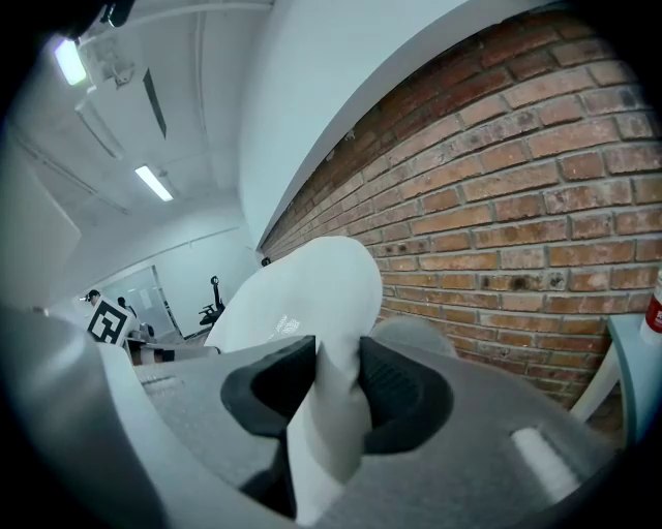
From where this photo was taken, how far away is the spot at pixel (433, 194)? The depth is 37.2 cm.
From where this photo was taken, how far away is the spot at pixel (298, 241)? The depth is 131.8 cm.
From where this photo was taken, how far away is the spot at pixel (397, 266)? The depth is 56.6 cm.
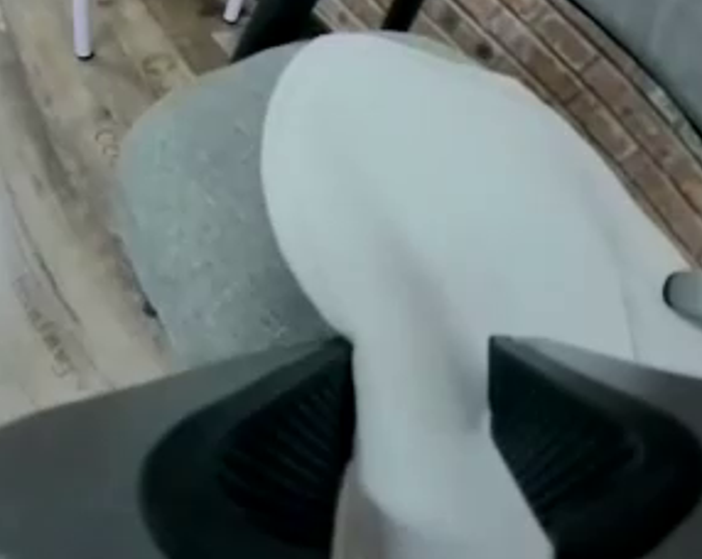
From where this photo was taken, how far away is the spot at pixel (651, 163)? The depth is 49.7 cm.
From where this photo was taken, how far away is the spot at pixel (153, 20)? The depth is 64.2 cm.
From where this photo was taken, how far away is the spot at pixel (472, 50)? The depth is 56.7 cm.
